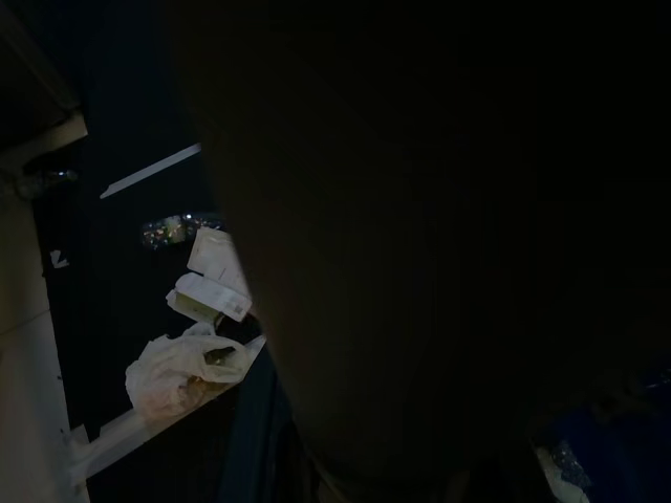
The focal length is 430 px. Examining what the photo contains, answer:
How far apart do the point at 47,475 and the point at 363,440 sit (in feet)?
2.54

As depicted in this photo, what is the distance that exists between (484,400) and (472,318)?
12 millimetres

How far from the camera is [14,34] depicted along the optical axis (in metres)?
0.85

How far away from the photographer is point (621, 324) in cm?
5.9

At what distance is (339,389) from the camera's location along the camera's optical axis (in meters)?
0.06

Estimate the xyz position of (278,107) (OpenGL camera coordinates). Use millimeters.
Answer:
(-8, 18, -53)

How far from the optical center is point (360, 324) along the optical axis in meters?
0.06

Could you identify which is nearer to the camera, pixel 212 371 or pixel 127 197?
pixel 212 371

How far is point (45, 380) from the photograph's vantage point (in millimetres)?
691

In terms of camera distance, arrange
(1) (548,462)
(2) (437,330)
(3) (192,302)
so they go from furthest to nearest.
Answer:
(3) (192,302)
(1) (548,462)
(2) (437,330)

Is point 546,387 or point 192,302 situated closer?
point 546,387

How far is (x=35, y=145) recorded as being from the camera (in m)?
0.97

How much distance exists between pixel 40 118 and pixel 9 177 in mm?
173

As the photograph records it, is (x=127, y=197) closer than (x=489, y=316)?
No

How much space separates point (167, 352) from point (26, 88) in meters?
0.74

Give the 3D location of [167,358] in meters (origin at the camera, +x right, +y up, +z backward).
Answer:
(-0.245, -0.157, -0.599)

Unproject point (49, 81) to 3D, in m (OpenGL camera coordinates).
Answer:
(-0.645, 0.375, -0.931)

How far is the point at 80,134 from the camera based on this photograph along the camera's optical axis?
0.97 meters

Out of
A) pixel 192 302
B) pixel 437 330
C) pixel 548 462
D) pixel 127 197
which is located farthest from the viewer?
pixel 127 197

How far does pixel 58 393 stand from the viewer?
0.68 m

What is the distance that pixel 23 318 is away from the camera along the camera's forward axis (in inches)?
29.68

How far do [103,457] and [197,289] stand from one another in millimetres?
280

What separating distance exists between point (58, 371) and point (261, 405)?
794 millimetres
